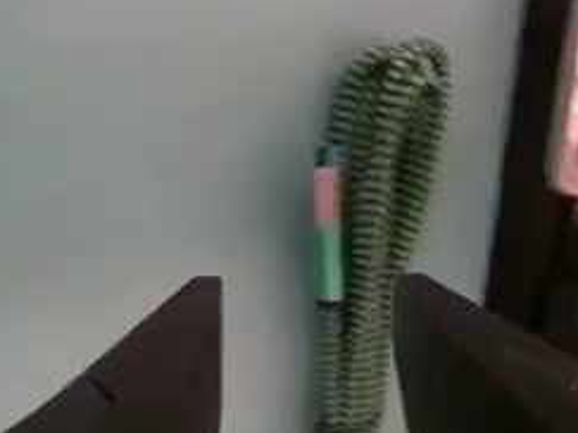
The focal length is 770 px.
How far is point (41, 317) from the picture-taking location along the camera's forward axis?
15.2 cm

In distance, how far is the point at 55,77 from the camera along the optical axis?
0.139 m

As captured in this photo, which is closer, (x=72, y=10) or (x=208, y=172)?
(x=72, y=10)

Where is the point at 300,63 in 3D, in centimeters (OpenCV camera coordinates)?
(0.2, -3.2, 16.0)

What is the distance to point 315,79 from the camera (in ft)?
0.533

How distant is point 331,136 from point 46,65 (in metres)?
0.062

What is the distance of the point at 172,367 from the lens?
0.245 feet

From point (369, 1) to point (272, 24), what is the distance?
0.91 inches

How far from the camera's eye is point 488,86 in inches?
7.21

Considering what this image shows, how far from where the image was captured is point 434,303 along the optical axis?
95mm

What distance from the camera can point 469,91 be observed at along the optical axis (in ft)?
0.593

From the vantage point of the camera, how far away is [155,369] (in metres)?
0.075

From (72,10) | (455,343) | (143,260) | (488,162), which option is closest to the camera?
(455,343)

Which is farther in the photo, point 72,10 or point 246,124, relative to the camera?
point 246,124

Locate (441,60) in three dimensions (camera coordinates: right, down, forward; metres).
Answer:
(0.033, -0.034, 0.170)

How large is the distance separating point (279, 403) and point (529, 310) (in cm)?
6.6

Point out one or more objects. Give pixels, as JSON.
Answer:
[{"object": "green cable", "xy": [365, 239]}]

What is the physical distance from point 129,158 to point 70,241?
0.020 metres
